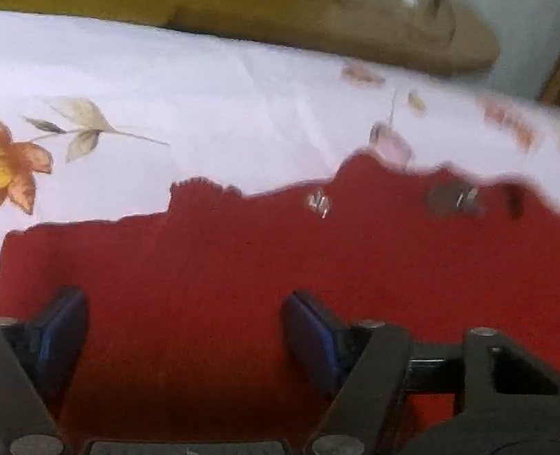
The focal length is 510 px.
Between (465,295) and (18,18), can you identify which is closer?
(465,295)

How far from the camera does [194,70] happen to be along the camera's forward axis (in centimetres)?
27.4

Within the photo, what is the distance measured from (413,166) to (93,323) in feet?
0.688

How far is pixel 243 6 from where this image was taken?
0.597 m

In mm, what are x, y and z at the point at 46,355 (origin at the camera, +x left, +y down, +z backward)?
(46, 27, -95)

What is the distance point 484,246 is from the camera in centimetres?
24.8

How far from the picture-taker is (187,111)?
0.244 m

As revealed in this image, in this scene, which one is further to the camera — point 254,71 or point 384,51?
point 384,51

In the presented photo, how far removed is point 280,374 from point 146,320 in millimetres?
41

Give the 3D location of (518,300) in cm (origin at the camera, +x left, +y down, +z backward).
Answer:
(-11.5, 3.6, -22.7)

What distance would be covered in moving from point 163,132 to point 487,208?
0.594ft

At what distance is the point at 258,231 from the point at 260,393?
70 millimetres

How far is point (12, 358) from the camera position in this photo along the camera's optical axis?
0.081m

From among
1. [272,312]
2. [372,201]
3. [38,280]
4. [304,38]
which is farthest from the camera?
[304,38]

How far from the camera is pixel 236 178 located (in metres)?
0.223

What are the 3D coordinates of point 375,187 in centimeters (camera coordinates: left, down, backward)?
(-4.6, -1.9, -24.5)

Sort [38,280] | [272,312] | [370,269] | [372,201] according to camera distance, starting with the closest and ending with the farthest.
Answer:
[38,280], [272,312], [370,269], [372,201]

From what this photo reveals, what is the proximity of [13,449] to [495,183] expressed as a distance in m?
0.300

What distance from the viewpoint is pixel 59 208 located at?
0.569 ft

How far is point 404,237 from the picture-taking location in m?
0.230

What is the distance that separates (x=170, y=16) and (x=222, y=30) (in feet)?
0.225

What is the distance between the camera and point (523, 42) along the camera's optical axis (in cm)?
126.9

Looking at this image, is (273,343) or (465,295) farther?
(465,295)
